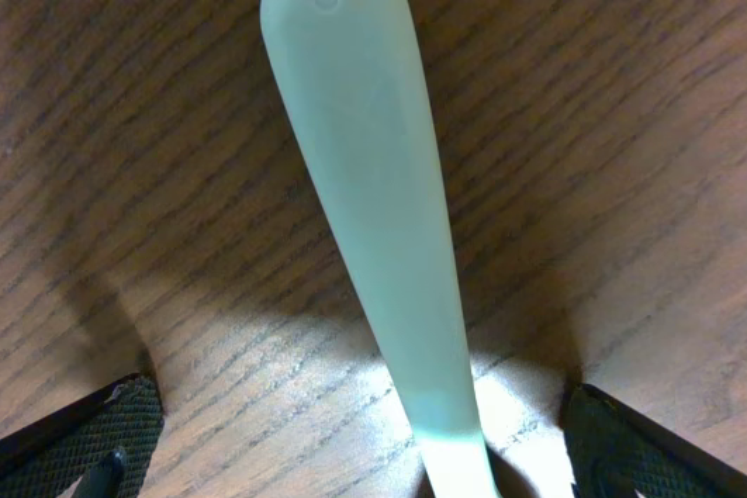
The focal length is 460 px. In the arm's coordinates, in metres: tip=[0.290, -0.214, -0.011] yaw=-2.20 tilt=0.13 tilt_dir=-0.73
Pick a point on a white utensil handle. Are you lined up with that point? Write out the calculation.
White utensil handle: pixel (342, 49)
Spot straight below the gripper: (355, 413)
Gap right in the picture: about -0.002 m
Gap up in the picture: about 0.071 m
Picture right, in the arm's axes = (cos(yaw), sin(yaw)) = (cos(-2.20), sin(-2.20)) = (-0.589, -0.808)
Picture up, in the arm's axes = (-sin(yaw), cos(yaw)) = (0.808, -0.589)
Move = gap right * picture right + gap up * picture up = -0.002 * (-0.589, -0.808) + 0.071 * (0.808, -0.589) = (0.059, -0.040) m
Goal = tip + move = (0.290, -0.214) + (0.059, -0.040) = (0.349, -0.254) m
Length of the move = sqrt(0.059^2 + (-0.040)^2) = 0.071 m
Lined up (within 0.02 m)? 0.071 >= 0.02, so no
